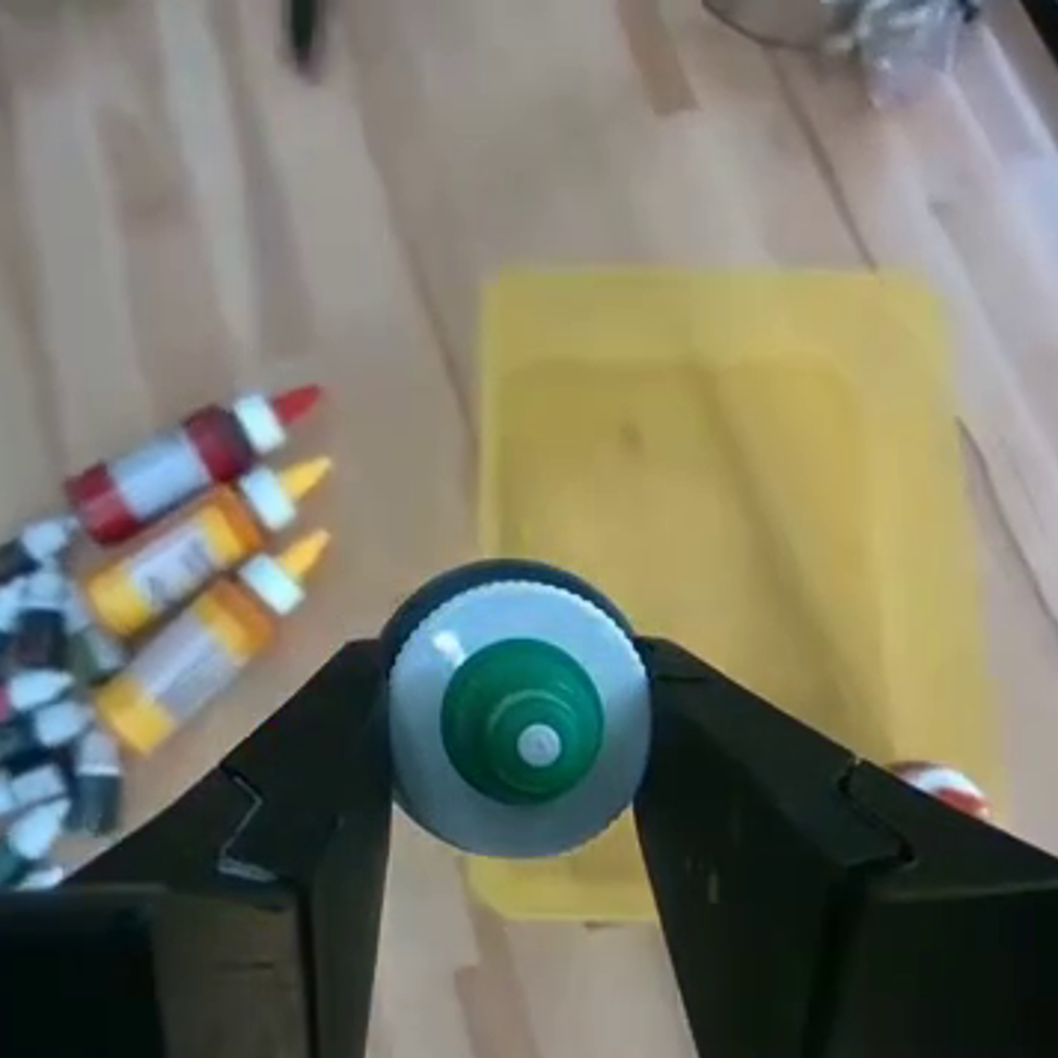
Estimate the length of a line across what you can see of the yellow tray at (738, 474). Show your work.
Real size: about 21.7 cm
Edge pixels: (482, 534), (972, 541)
Size in pixels = sqrt((972 - 482)^2 + (541 - 534)^2) = 490 px
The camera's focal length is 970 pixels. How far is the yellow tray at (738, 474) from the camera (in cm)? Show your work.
Depth = focal length * real size / size in pixels = 970 * 21.7 / 490 = 43.0 cm
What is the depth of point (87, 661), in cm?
41.3
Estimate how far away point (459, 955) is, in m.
0.39
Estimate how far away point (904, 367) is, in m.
0.45
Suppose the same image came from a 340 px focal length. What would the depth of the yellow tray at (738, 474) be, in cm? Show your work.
Depth = focal length * real size / size in pixels = 340 * 21.7 / 490 = 15.1 cm
